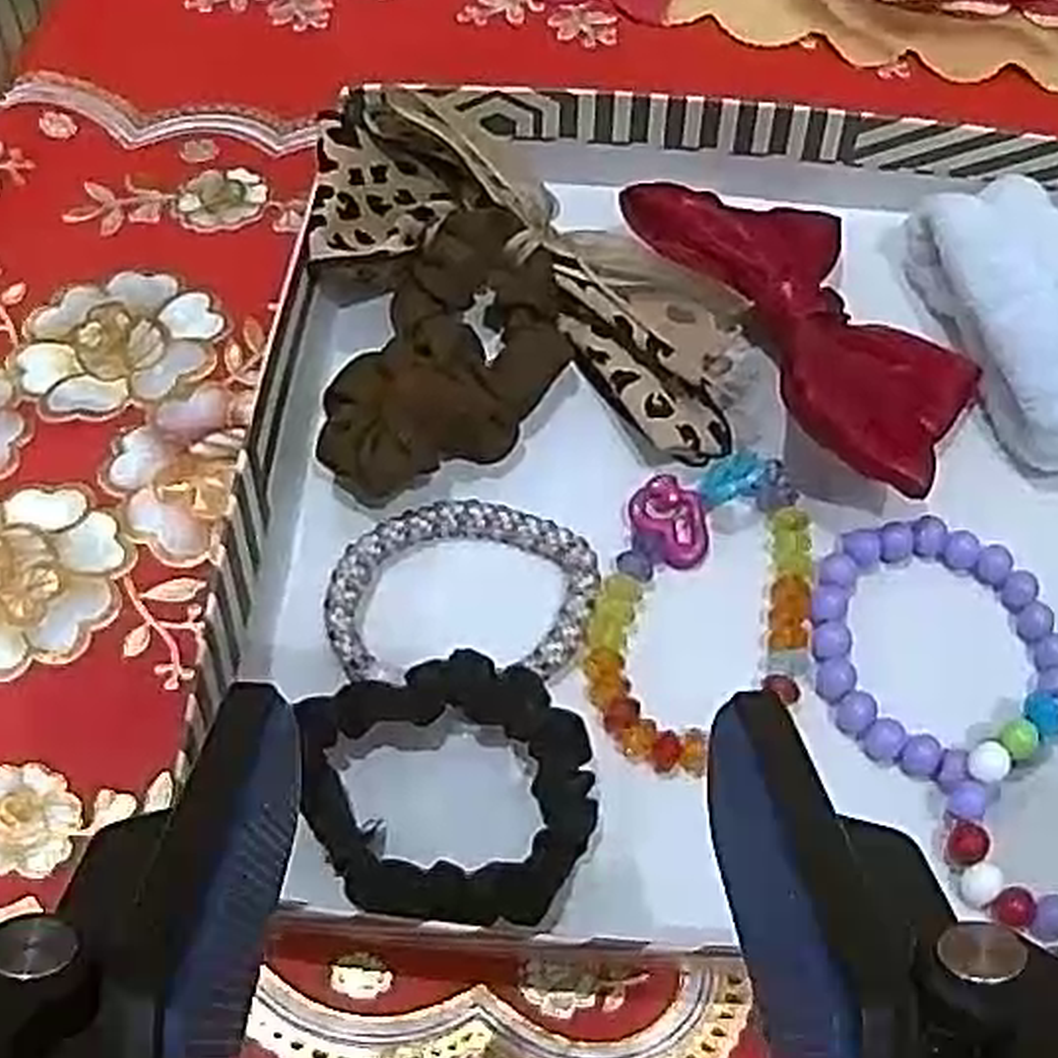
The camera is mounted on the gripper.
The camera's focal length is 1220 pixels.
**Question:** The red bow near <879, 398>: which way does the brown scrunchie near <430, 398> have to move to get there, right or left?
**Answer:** right

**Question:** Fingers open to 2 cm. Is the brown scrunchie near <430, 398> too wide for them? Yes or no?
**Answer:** yes

